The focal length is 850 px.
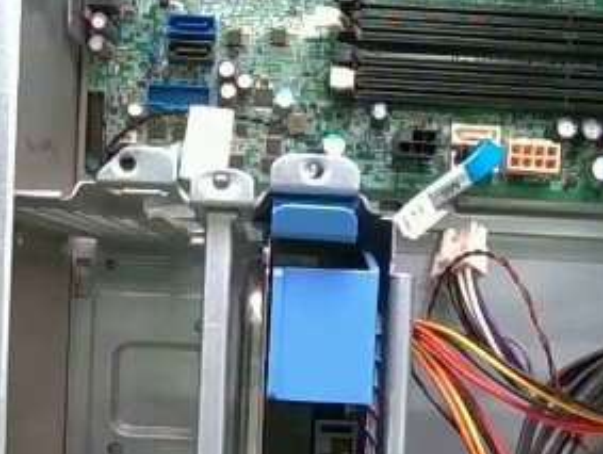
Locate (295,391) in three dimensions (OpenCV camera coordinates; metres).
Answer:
(-0.001, 0.032, 0.164)

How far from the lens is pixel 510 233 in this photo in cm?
32.1

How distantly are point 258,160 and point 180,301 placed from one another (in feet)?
0.200

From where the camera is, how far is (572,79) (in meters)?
0.310

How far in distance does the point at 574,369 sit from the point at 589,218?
0.229 feet

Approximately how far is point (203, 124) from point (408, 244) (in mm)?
103

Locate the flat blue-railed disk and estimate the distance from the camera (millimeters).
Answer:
[320,346], 165 millimeters

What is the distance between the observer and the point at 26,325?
0.257 meters

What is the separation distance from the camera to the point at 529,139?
311mm

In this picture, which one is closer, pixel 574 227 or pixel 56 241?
pixel 56 241

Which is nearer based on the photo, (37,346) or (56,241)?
(37,346)

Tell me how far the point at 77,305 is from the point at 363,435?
0.579 feet

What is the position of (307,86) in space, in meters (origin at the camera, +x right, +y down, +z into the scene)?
(0.002, -0.050, 0.312)

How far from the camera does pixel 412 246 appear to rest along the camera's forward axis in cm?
32.0

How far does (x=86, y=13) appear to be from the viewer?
0.309 metres

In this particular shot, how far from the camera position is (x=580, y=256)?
0.322 meters

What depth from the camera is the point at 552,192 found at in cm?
31.5

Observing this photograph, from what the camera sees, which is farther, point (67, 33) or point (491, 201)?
point (491, 201)
